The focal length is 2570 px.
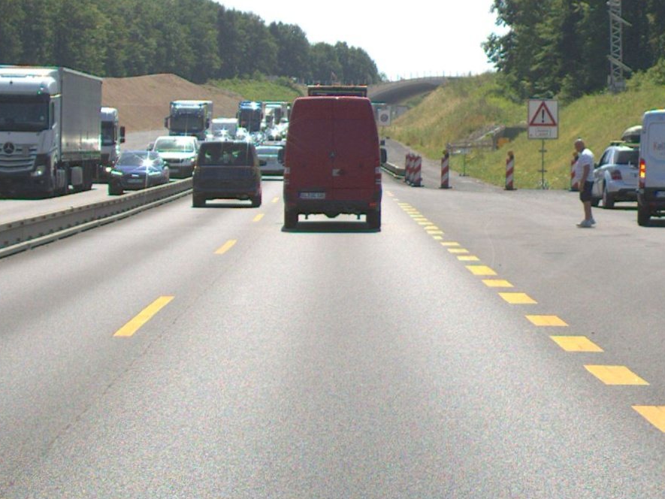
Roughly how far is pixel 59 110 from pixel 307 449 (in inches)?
2630

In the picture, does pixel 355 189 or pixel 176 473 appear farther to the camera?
pixel 355 189

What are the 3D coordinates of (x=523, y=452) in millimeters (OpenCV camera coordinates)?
(998, 1052, 13508)

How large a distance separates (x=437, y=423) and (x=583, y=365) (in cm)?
410

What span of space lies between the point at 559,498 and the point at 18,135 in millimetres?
67441

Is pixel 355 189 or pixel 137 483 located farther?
pixel 355 189

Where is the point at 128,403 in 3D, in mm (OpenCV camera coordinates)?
(-1241, 930, 15703)

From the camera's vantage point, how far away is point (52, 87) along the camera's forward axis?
7823 centimetres

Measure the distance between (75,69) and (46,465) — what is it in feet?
222

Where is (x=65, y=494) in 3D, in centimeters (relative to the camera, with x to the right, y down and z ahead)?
(-119, 108, 1156)

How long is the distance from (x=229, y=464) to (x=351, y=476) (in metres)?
0.79

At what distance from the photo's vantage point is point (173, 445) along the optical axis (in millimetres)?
13527

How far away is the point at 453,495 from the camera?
11750 millimetres

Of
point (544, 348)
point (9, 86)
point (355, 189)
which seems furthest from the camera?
point (9, 86)

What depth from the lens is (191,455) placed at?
43.3ft

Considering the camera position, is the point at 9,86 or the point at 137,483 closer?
the point at 137,483

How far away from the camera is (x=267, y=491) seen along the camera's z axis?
38.4 ft

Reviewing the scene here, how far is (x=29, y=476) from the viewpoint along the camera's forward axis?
40.1ft

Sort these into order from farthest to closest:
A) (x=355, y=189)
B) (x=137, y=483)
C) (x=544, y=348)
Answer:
(x=355, y=189), (x=544, y=348), (x=137, y=483)

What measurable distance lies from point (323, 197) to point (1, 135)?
29.8 meters

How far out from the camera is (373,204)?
50053 mm

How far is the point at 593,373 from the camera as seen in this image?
60.0ft

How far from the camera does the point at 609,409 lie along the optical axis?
15678 millimetres
